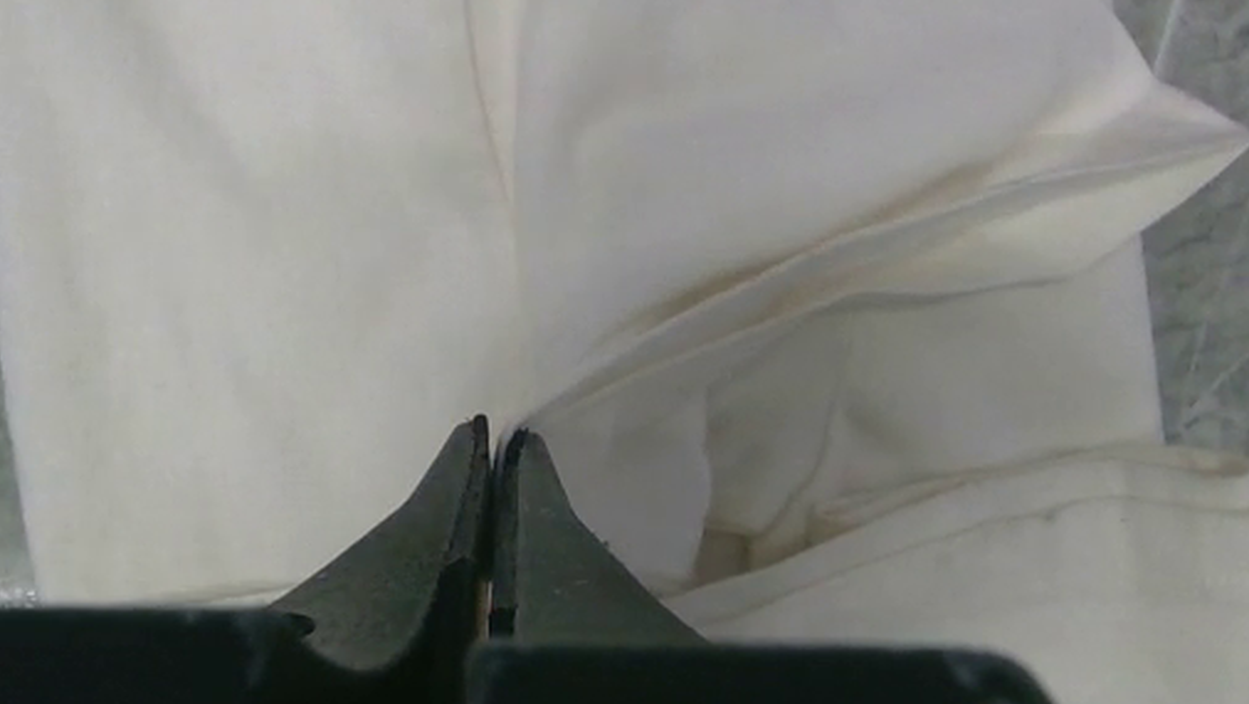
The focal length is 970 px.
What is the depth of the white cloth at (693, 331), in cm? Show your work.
True span ≈ 23.9 cm
Edge pixels: (1, 331), (1146, 331)
Apparent span = 1146 - 1 = 1145 px
Distance = focal length * true span / apparent span = 970 * 23.9 / 1145 = 20.2 cm
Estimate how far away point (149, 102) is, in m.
0.176
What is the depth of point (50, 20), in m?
0.172
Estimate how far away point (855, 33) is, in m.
0.196
